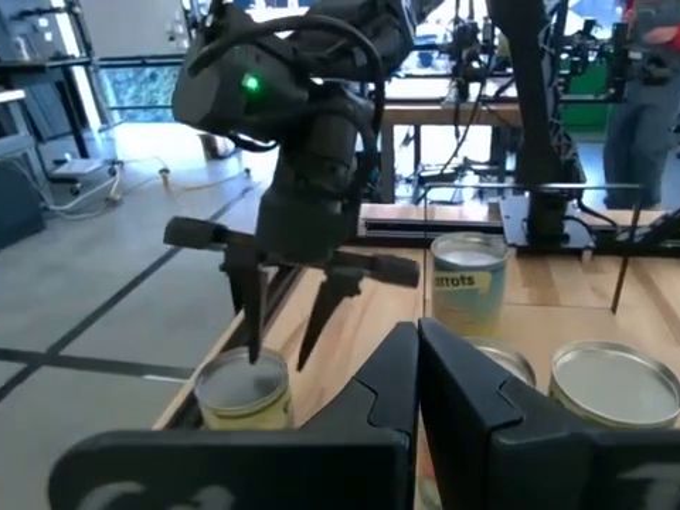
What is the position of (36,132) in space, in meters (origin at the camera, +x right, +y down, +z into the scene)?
(-2.422, -0.979, 3.815)

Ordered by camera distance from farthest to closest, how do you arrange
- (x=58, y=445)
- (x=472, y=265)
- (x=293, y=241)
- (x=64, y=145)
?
(x=64, y=145)
(x=58, y=445)
(x=472, y=265)
(x=293, y=241)

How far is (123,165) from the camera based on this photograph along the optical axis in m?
4.384

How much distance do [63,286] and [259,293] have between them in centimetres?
258.5

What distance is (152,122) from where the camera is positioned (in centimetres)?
505.8

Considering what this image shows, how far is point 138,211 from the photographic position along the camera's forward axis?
3455mm

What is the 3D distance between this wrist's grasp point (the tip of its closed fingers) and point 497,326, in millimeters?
335

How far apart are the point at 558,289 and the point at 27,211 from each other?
135.94 inches

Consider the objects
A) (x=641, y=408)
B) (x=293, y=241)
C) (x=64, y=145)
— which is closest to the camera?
(x=641, y=408)

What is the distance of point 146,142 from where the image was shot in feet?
16.134

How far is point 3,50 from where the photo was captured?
3.597 metres

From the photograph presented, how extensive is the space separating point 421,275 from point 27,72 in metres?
4.037

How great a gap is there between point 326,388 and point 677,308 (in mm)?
441

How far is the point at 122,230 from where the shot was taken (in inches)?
123.76

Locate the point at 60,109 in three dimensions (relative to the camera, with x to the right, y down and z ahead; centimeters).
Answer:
(-234.7, -122.2, 400.6)

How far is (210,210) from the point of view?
3.359 m

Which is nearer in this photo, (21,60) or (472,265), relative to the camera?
(472,265)

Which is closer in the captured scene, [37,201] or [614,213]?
[614,213]

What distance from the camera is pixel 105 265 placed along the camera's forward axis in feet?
8.860

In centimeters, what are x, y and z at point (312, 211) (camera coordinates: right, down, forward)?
(-1.7, -2.8, 30.0)

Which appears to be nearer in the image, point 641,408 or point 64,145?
point 641,408

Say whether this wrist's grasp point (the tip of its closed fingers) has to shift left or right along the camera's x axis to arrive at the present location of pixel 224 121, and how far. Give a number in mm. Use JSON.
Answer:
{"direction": "left", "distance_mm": 87}

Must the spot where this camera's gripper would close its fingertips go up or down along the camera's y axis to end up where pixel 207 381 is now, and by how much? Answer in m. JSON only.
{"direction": "down", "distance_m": 0.075}

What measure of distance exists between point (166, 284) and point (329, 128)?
2.314 meters

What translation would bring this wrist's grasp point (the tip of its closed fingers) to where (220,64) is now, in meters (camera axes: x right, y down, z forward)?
(-0.087, -0.131, 0.163)

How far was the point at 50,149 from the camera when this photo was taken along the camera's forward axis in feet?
12.994

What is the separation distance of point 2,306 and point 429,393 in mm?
2832
